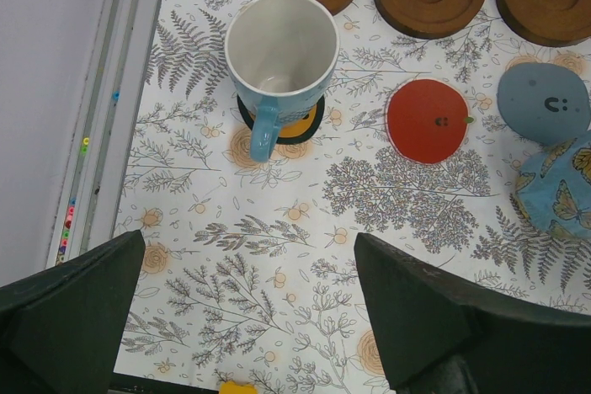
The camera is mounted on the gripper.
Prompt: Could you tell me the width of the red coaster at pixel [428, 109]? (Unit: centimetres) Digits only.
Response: 7.7

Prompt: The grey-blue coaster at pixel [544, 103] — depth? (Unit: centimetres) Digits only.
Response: 34.6

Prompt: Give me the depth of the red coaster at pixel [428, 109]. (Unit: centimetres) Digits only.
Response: 35.1

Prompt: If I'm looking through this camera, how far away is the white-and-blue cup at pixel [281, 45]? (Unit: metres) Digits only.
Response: 0.321

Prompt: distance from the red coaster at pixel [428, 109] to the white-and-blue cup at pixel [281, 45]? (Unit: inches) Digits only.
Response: 6.2

